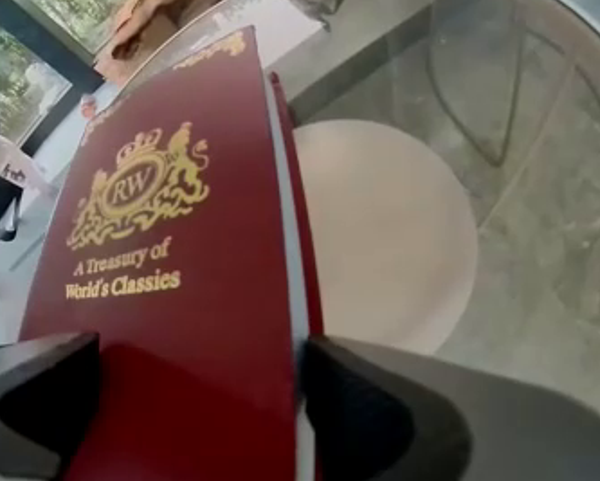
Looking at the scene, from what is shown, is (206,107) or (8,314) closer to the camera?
(206,107)

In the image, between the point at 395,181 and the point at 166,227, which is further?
the point at 395,181

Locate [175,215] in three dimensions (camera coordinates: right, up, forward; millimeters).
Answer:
(-55, 11, 112)

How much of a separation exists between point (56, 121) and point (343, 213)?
850 millimetres

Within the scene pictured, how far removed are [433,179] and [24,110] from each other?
1170 millimetres

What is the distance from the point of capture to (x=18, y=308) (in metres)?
0.28

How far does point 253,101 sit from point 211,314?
0.10 m

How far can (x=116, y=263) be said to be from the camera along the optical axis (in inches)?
4.30

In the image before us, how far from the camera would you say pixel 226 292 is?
10.2cm

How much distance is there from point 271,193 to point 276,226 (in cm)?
1.4

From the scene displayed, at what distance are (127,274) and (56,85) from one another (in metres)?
0.95

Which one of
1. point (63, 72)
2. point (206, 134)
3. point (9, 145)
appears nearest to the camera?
point (206, 134)

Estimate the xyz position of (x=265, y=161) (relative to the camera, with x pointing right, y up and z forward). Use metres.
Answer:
(-0.013, 0.033, 0.112)

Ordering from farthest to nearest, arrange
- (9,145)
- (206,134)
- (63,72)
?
(63,72), (9,145), (206,134)

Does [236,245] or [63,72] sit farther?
[63,72]

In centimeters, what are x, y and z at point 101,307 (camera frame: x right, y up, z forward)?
(-8.8, -3.5, 10.3)

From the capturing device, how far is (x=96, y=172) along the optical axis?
132 mm

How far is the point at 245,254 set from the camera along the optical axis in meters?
0.10

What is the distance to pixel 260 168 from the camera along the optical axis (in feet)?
0.37

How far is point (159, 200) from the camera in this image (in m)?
0.12

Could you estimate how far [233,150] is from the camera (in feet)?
0.38

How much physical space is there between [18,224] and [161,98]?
71.7 cm

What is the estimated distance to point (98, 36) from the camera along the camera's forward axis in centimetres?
52.5
